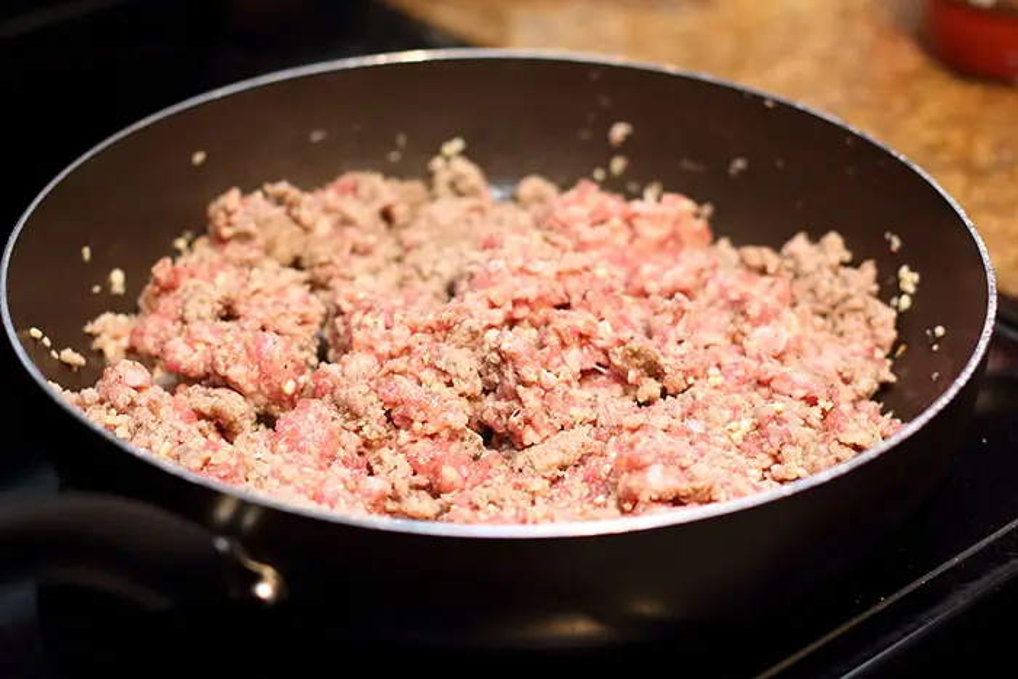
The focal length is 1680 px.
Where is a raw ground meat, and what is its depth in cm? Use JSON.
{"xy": [496, 354], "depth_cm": 48.5}
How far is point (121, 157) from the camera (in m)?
0.537
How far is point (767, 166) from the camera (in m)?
0.576
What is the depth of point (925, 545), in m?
0.464
